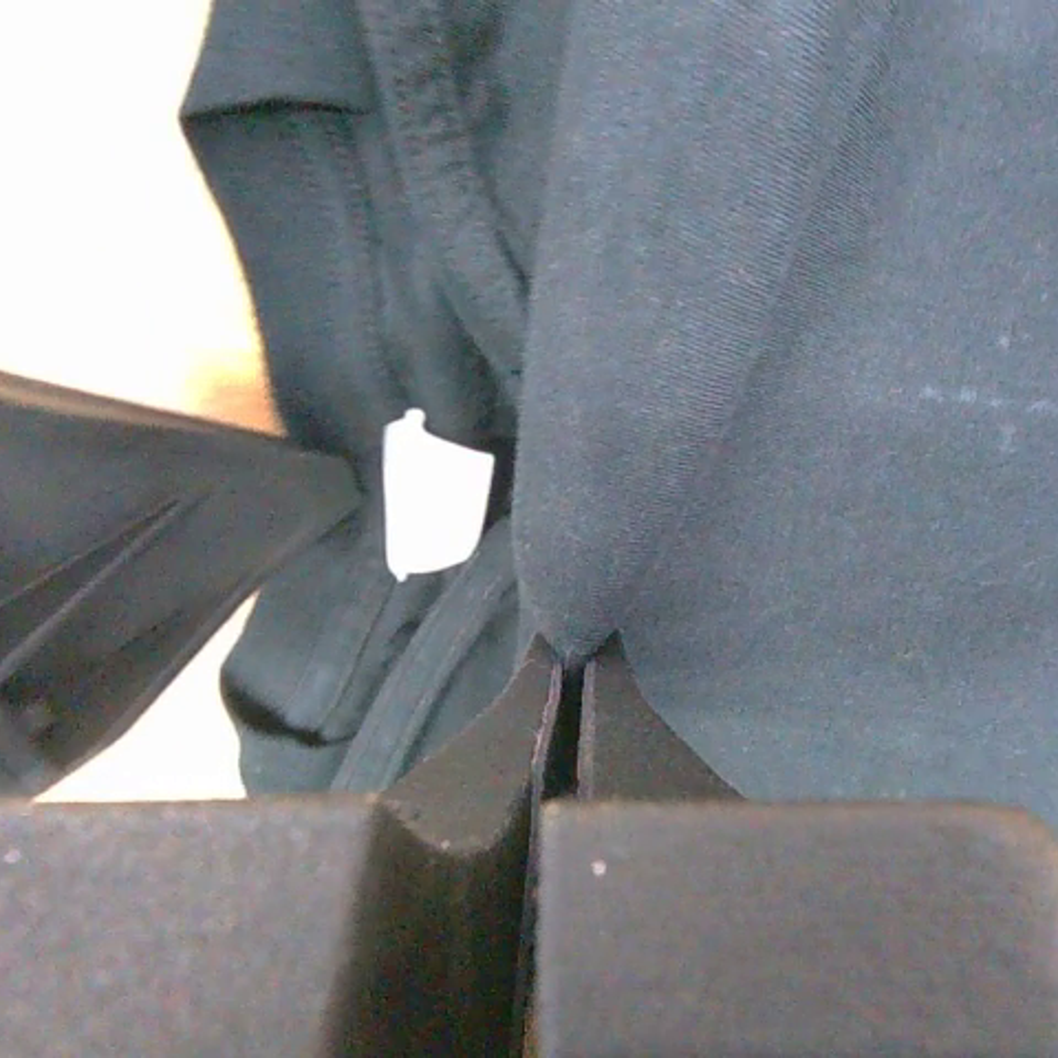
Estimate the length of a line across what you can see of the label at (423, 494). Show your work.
Real size ≈ 2.2 cm
Edge pixels: (384, 494), (488, 494)
Size in the image = 488 - 384 = 104 px
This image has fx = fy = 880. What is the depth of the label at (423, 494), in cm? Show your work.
Distance = focal length * real size / size in the image = 880 * 2.2 / 104 = 18.6 cm
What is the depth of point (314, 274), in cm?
16.7
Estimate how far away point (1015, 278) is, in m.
0.15
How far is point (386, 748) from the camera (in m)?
0.20
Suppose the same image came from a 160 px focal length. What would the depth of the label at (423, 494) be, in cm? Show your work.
Distance = focal length * real size / size in the image = 160 * 2.2 / 104 = 3.4 cm
